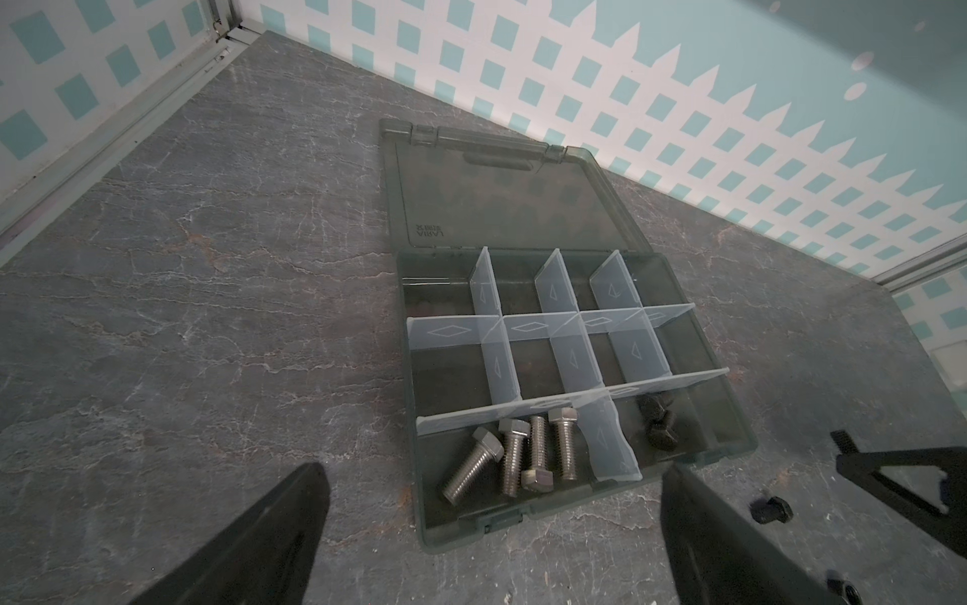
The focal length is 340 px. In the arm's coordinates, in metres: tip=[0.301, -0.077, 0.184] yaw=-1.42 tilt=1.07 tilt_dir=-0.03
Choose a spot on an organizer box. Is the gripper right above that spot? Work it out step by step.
Organizer box: pixel (454, 535)
Spot straight below the gripper: (417, 509)
Gap right in the picture ≈ 0.025 m
Gap up in the picture ≈ -0.012 m
Picture right, in the arm's axes = (cos(yaw), sin(yaw)) = (cos(-1.42), sin(-1.42)) = (0.150, -0.989)
Picture up, in the arm's axes = (-sin(yaw), cos(yaw)) = (0.989, 0.150)
Move = gap right × picture right + gap up × picture up = 0.025 × (0.150, -0.989) + (-0.012) × (0.989, 0.150) = (-0.008, -0.027) m
New position = tip + move = (0.301, -0.077) + (-0.008, -0.027) = (0.293, -0.104) m
Distance to move = √((-0.008)² + (-0.027)²) = 0.028 m
Lined up (within 0.02 m)? 0.028 ≥ 0.02, so no
